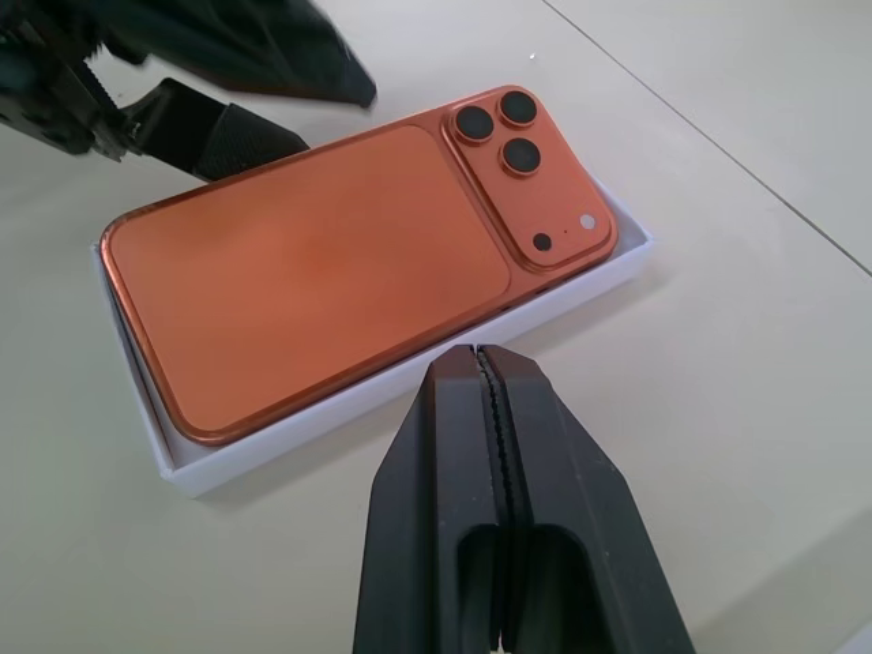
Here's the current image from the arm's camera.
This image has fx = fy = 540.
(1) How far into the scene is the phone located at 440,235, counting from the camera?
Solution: That's 17.5 cm.
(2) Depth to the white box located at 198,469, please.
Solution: Maybe 14.2 cm.
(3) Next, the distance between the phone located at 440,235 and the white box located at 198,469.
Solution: About 10.0 cm apart.
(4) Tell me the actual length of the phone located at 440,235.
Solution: Best guess, 15.6 cm.
